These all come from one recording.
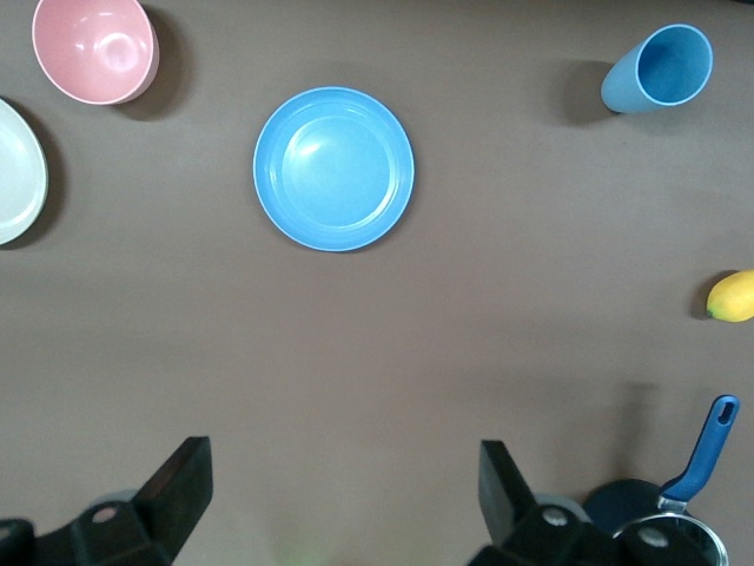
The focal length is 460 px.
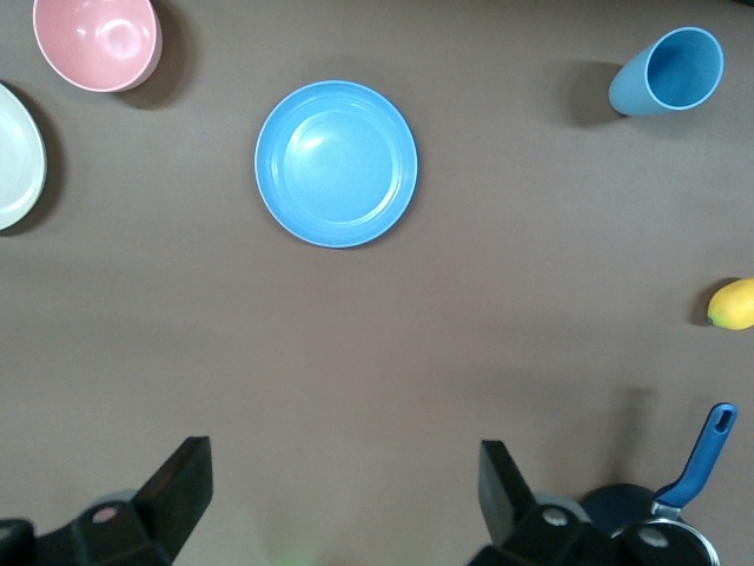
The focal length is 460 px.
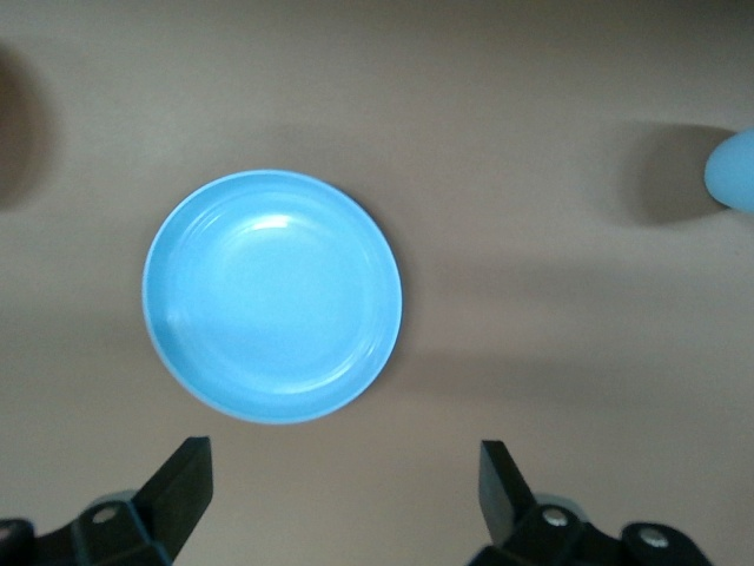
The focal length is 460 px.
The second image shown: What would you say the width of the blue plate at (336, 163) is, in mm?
Looks like 203 millimeters.
